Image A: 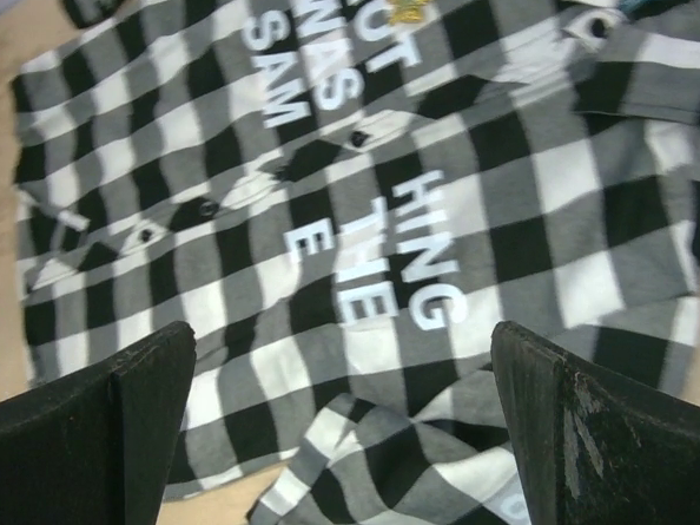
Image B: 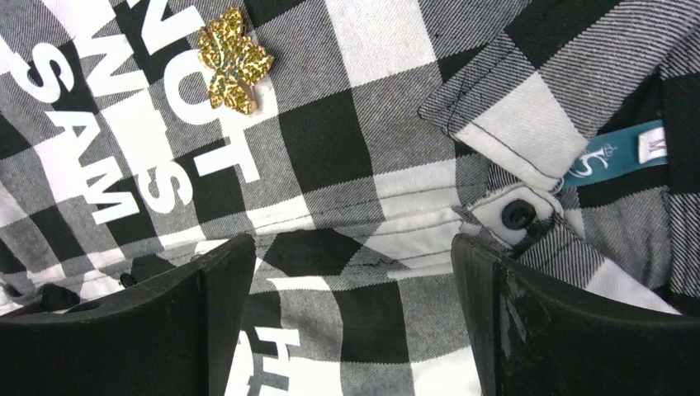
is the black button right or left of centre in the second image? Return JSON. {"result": "right"}
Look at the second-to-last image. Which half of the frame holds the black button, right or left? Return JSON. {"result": "right"}
